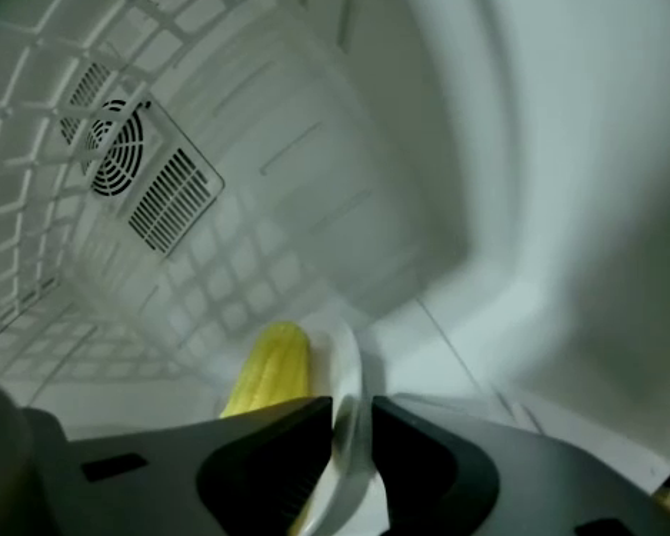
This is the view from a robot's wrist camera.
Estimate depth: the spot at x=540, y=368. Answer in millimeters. 64 millimeters
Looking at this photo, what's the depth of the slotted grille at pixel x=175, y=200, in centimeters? 16.0 centimeters
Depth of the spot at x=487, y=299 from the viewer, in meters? 0.108 meters
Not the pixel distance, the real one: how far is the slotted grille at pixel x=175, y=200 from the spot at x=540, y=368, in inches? 10.4 inches
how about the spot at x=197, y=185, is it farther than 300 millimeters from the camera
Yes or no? no
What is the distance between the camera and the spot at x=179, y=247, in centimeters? 17.7 centimeters
